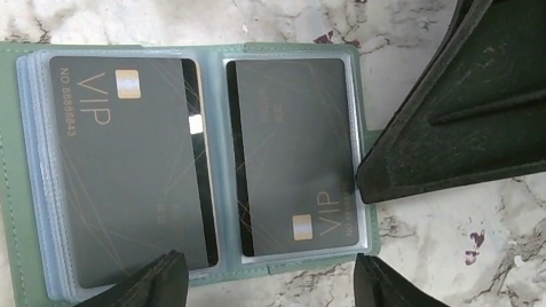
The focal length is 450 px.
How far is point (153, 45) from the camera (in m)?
0.191
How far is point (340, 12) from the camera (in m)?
0.221
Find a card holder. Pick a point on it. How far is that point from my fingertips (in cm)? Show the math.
Where the fingertips would meet: pixel (269, 266), depth: about 14.9 cm
Card holder: pixel (48, 209), depth: about 16.3 cm
Ahead = object depth - fingertip depth = 16.3 - 14.9 = 1.4 cm
Right of the fingertips: about -8.2 cm
Down from the fingertips: about -1.9 cm
Straight-line distance = sqrt(ahead^2 + right^2 + down^2) = sqrt(1.4^2 + (-8.2)^2 + (-1.9)^2) = 8.5 cm
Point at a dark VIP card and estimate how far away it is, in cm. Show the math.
Position in the image: (290, 111)
Opposite edges: (285, 59), (302, 251)
Size in the image = sqrt((302 - 285)^2 + (251 - 59)^2) = 193 px
Actual size: about 8.5 cm
Distance from the camera = focal length * actual size / size in the image = 450 * 8.5 / 193 = 19.8 cm
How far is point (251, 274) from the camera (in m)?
0.202
